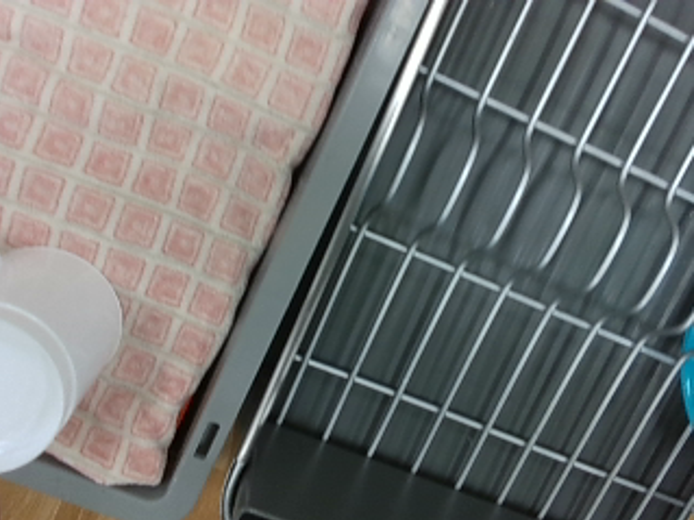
[request] What depth does the camera see the cloth near [151, 153] at?
[reply] 12.6 inches
[request] Could you work out the distance between the spot at [660, 451] and the cloth near [151, 153]?
[reply] 14.4 inches
[request] I want to know how far the spot at [540, 118] is from the camera.
[reply] 15.1 inches
